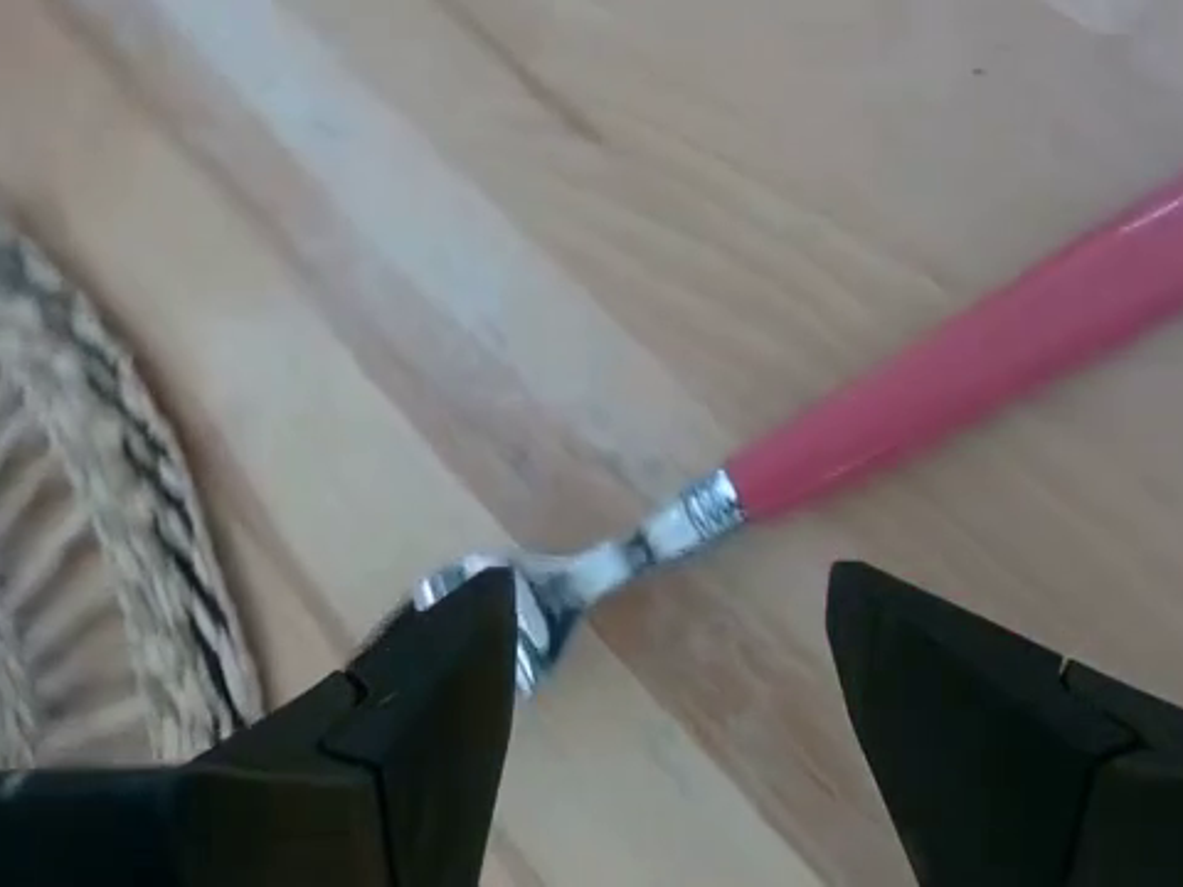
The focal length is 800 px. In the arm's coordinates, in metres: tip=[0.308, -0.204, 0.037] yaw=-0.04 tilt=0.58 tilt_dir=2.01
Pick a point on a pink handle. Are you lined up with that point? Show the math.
Pink handle: at (1006, 324)
Spot straight below the gripper: (712, 588)
Gap right in the picture ~ 0.051 m
Gap up in the picture ~ 0.042 m
Picture right, in the arm's axes = (cos(yaw), sin(yaw)) = (cos(-0.04), sin(-0.04)) = (0.999, -0.040)
Picture up, in the arm's axes = (-sin(yaw), cos(yaw)) = (0.040, 0.999)
Move = gap right * picture right + gap up * picture up = 0.051 * (0.999, -0.040) + 0.042 * (0.040, 0.999) = (0.053, 0.040) m
Target = tip + move = (0.308, -0.204) + (0.053, 0.040) = (0.361, -0.164) m
Distance to move = sqrt(0.053**2 + 0.040**2) = 0.066 m
Lined up (within 0.02 m)? 0.066 >= 0.02, so no
